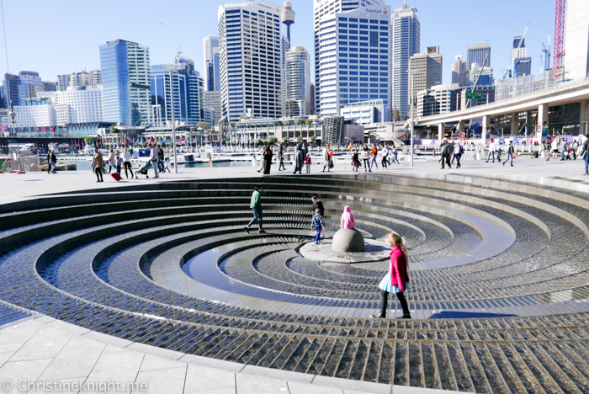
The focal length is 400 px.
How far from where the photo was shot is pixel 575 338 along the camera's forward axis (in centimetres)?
441

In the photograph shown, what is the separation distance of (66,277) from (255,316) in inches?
188

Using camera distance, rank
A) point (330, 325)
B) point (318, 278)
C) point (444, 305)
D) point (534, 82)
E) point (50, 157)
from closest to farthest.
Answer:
1. point (330, 325)
2. point (444, 305)
3. point (318, 278)
4. point (50, 157)
5. point (534, 82)

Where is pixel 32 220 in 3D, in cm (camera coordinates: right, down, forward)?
(-797, 73, 1212)

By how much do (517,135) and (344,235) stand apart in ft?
236

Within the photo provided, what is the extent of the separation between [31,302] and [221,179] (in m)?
14.1

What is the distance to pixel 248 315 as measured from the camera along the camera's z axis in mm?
6340

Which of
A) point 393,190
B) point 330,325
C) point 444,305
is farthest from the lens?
point 393,190

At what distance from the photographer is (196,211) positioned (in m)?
16.4

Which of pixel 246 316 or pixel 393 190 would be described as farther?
pixel 393 190

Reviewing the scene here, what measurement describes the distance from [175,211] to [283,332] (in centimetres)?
1198

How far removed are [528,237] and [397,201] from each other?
7473 millimetres

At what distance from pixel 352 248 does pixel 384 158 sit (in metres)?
16.6

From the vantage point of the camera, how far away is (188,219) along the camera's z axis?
15555mm

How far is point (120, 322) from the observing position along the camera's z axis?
17.1ft

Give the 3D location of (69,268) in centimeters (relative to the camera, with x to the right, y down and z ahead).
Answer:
(-518, 164, 918)

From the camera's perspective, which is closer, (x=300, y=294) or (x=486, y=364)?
(x=486, y=364)

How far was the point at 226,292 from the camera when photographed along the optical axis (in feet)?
28.6

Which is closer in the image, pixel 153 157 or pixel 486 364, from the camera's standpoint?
pixel 486 364

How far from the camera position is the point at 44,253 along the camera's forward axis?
9.65 m

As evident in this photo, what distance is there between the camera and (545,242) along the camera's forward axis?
33.6 ft

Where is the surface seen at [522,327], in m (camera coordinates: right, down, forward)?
(2.82, 1.60, 4.91)

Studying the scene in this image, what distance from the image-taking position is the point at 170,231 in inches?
555
